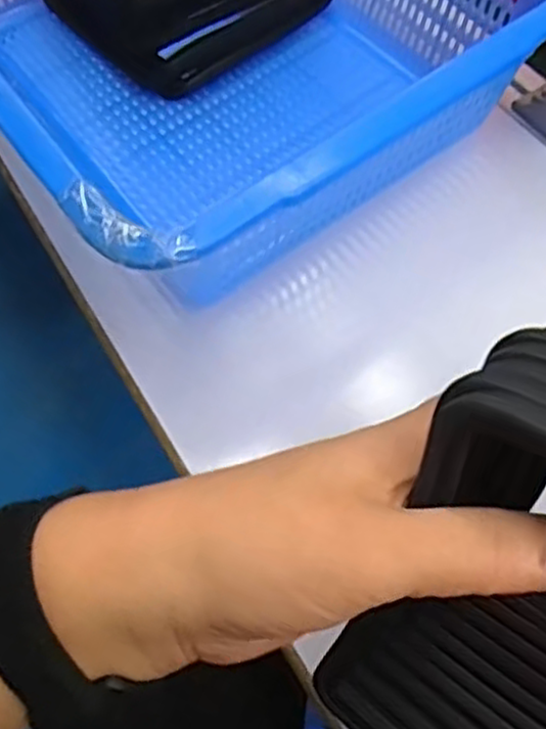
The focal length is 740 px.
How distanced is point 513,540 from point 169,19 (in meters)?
0.410

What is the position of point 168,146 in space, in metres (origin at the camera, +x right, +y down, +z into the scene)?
(-0.070, -0.146, 0.490)

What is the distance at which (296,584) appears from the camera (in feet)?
0.616

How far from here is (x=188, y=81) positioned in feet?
1.627

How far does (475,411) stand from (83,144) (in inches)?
14.82

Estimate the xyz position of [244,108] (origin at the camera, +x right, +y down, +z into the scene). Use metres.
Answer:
(-0.019, -0.175, 0.501)

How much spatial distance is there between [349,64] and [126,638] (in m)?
0.420

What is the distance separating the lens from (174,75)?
48.7 cm

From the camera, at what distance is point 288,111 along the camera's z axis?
1.629ft

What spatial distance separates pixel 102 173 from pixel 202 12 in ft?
0.425

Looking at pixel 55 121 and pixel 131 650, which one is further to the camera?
pixel 55 121

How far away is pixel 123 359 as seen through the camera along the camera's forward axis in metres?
0.422

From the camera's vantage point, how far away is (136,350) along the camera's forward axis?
1.394 ft

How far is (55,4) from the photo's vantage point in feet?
1.829

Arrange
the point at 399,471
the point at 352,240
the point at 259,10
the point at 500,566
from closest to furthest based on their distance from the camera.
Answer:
the point at 500,566, the point at 399,471, the point at 352,240, the point at 259,10

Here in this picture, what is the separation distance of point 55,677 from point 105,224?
0.178m

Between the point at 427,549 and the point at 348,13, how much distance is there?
17.92 inches

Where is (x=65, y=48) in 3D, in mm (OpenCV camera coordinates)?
(-155, -236, 541)

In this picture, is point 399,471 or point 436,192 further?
point 436,192

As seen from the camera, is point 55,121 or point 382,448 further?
point 55,121

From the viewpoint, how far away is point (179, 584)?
19.5 cm

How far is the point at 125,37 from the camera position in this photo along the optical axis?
0.463 metres

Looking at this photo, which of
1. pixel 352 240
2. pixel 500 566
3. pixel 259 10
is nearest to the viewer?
pixel 500 566
